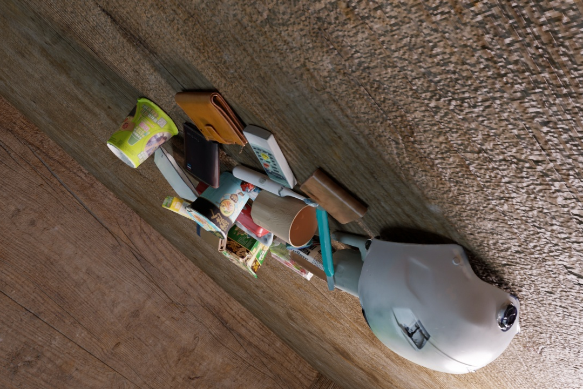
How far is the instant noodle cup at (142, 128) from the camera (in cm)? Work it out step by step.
Endpoints: (163, 111), (117, 157)
Actual span ≈ 14.0 cm
Span in pixels = √((163 - 117)² + (157 - 111)²) = 65 px
Focal length ≈ 500 px
Distance = focal length · actual span / span in pixels = 500 · 14.0 / 65 = 107.7 cm
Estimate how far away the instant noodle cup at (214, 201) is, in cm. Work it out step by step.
Endpoints: (232, 174), (202, 227)
Actual span ≈ 13.3 cm
Span in pixels = √((232 - 202)² + (227 - 174)²) = 61 px
Distance = focal length · actual span / span in pixels = 500 · 13.3 / 61 = 109.0 cm
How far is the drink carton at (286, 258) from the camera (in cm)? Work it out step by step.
Endpoints: (270, 245), (313, 275)
Actual span ≈ 13.0 cm
Span in pixels = √((313 - 270)² + (275 - 245)²) = 52 px
Distance = focal length · actual span / span in pixels = 500 · 13.0 / 52 = 125.0 cm
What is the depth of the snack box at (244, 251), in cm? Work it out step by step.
Endpoints: (227, 237), (262, 262)
Actual span ≈ 11.4 cm
Span in pixels = √((262 - 227)² + (262 - 237)²) = 43 px
Distance = focal length · actual span / span in pixels = 500 · 11.4 / 43 = 132.6 cm
